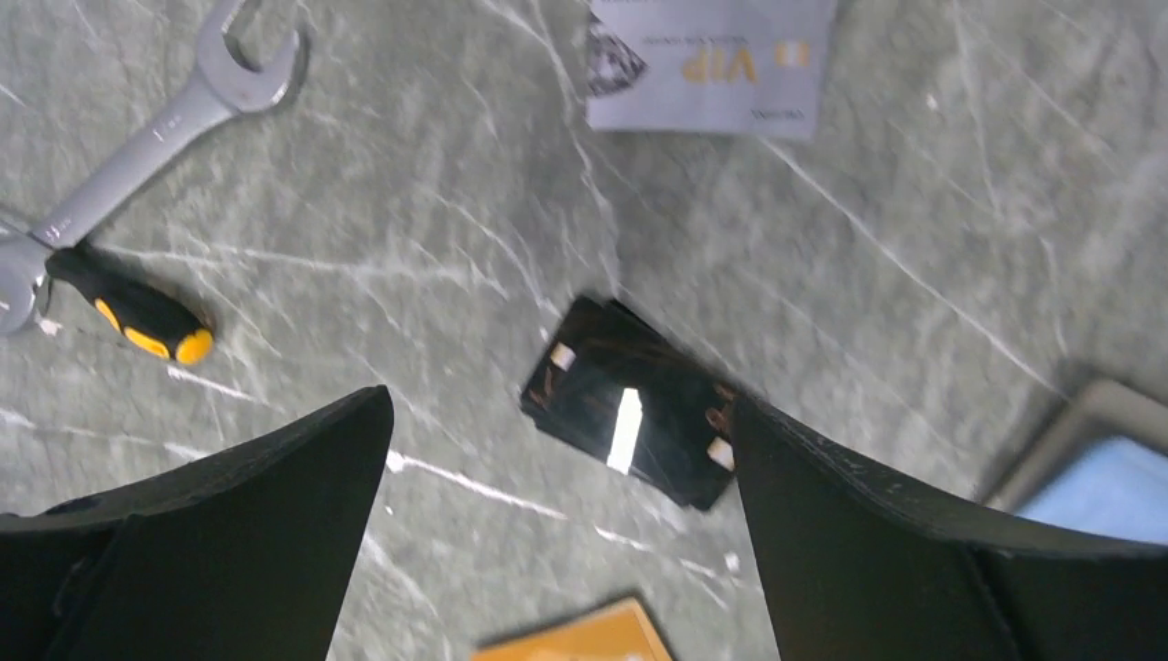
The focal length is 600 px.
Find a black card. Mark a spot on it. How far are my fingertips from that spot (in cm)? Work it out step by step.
Where the fingertips would meet: pixel (558, 404), depth ≈ 14.9 cm
Black card: pixel (631, 402), depth ≈ 25.1 cm
Forward = object depth − fingertip depth = 25.1 − 14.9 = 10.2 cm
Right of the fingertips ≈ 2.7 cm
Down from the fingertips ≈ 1.2 cm
Distance = √(forward² + right² + down²) = √(10.2² + 2.7² + 1.2²) = 10.6 cm
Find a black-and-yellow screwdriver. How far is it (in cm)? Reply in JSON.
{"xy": [139, 311], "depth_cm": 26.5}
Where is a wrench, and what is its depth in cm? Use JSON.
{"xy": [167, 131], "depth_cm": 26.5}
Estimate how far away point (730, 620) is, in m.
0.268
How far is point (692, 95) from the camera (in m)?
0.227
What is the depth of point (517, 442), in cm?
27.0
